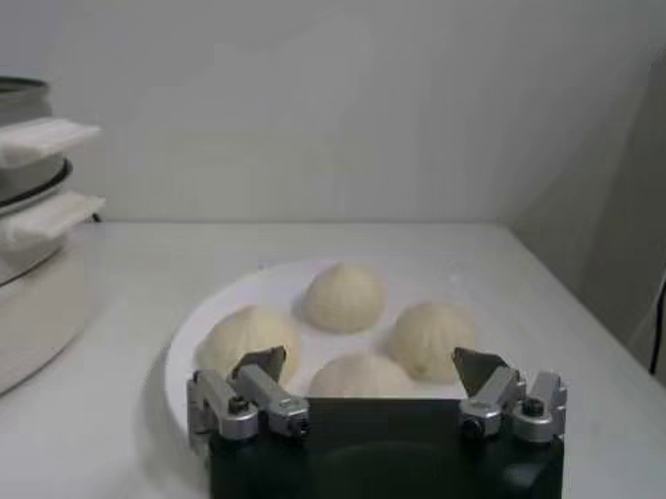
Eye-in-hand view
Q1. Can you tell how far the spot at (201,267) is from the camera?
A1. 22.9 inches

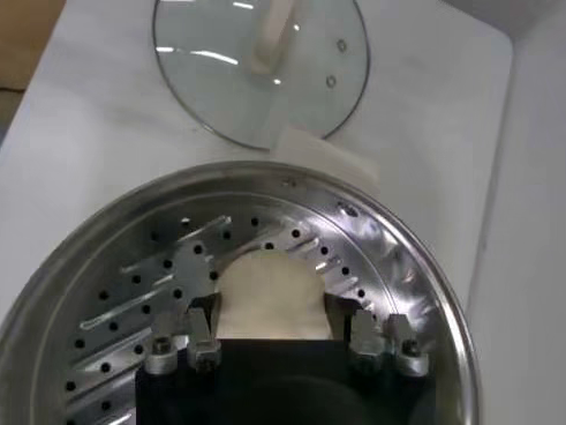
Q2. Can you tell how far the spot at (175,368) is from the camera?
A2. 5.7 inches

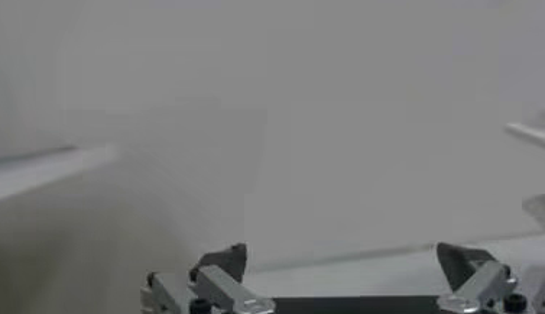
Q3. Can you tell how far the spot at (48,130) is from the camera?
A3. 27.5 inches

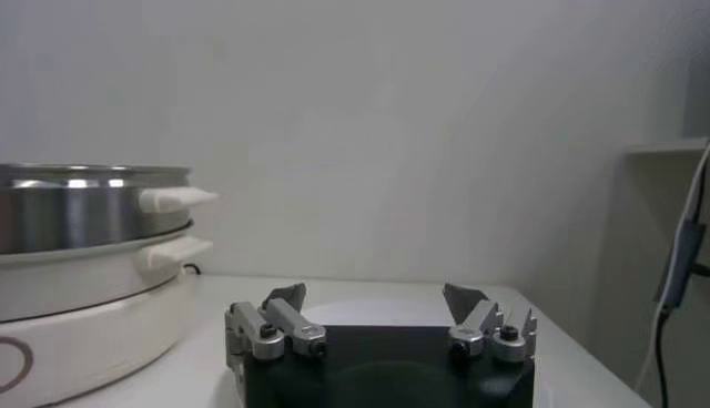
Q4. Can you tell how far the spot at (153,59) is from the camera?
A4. 28.2 inches

